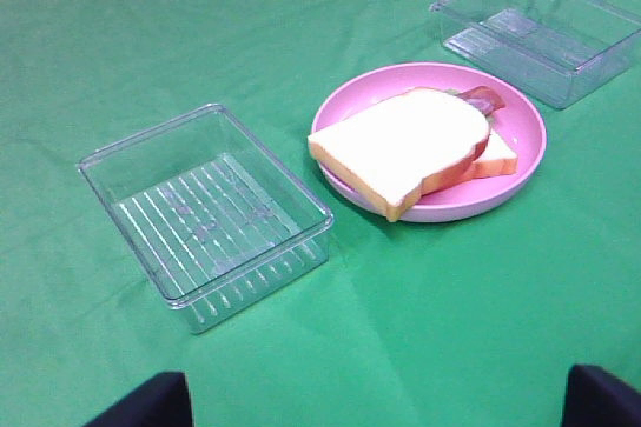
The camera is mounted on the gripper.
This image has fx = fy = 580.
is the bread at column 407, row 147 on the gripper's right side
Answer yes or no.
Yes

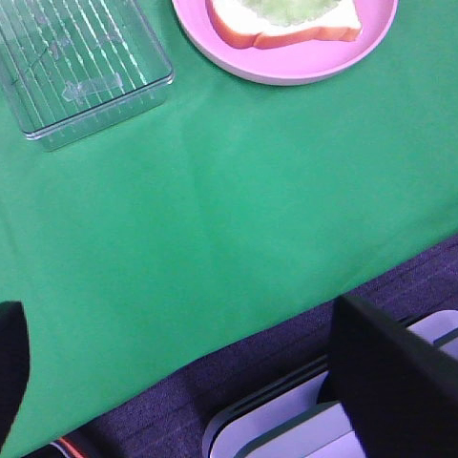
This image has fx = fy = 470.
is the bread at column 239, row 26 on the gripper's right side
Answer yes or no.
Yes

